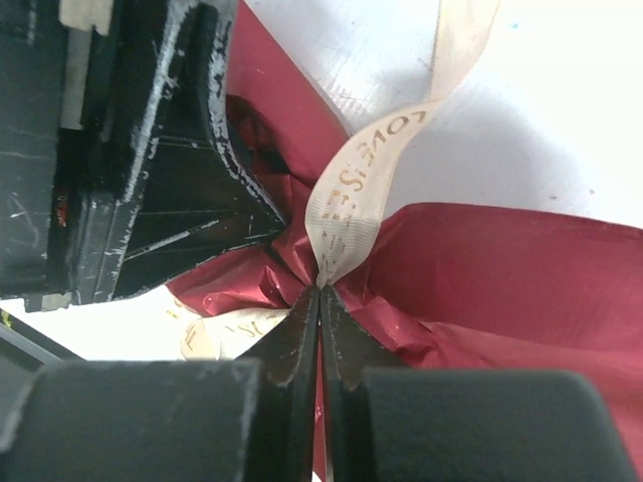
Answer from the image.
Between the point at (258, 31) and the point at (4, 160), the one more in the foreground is the point at (4, 160).
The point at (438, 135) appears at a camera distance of 7.2 inches.
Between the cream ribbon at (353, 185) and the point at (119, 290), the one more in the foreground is the point at (119, 290).
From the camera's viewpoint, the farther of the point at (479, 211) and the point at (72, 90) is the point at (479, 211).
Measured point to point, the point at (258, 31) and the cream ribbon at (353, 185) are 3.1 inches apart.
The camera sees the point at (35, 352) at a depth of 10.6 inches.
